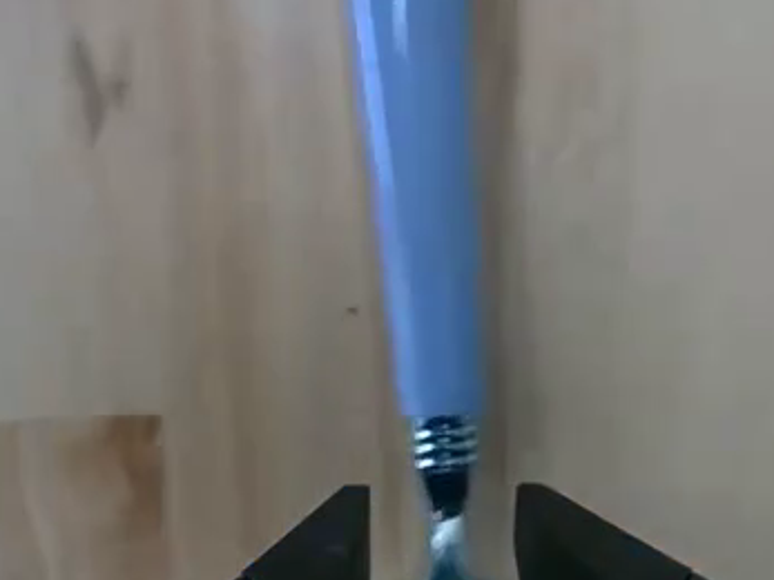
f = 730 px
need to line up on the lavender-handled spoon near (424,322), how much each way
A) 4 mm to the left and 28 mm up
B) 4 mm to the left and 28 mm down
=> A
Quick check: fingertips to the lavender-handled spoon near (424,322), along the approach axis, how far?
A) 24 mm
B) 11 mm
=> B
